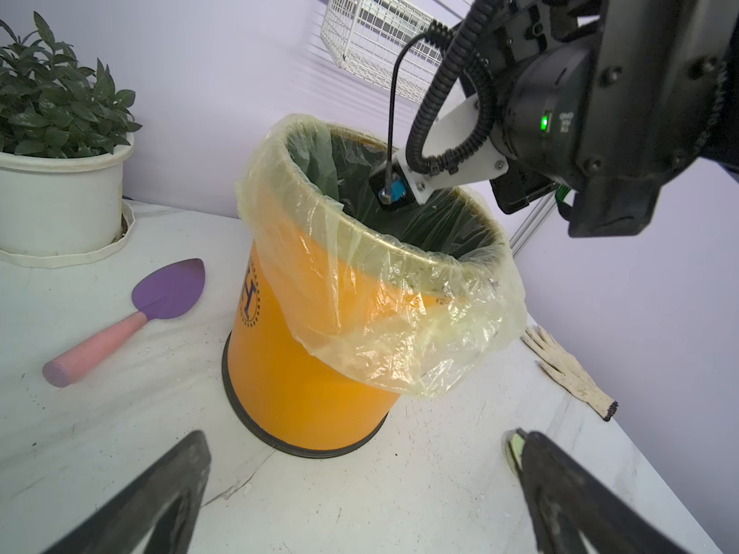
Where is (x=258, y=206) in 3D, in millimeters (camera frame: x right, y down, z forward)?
(-79, -47, 221)

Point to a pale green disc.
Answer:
(512,449)

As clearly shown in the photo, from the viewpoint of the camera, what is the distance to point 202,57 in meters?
0.449

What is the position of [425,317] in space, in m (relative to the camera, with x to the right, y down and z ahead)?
(0.036, 0.024, 0.203)

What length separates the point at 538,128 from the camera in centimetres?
13.6

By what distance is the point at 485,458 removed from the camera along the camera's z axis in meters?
0.437

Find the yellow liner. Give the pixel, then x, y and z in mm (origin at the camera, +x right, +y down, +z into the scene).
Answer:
(391,311), at (14, 21, 201)

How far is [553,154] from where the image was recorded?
130 millimetres

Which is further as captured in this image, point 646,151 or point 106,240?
point 106,240

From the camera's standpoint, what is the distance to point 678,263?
24.03 inches

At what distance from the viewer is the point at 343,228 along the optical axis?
19.0cm

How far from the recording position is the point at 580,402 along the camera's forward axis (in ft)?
2.048

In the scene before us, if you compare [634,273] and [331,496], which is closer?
[331,496]

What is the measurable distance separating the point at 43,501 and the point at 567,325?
0.913 meters

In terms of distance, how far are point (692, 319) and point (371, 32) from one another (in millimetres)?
750

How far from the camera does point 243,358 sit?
12.31 inches

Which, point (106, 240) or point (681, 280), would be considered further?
point (681, 280)

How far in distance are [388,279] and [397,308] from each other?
0.065 feet

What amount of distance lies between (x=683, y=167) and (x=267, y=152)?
0.733 feet
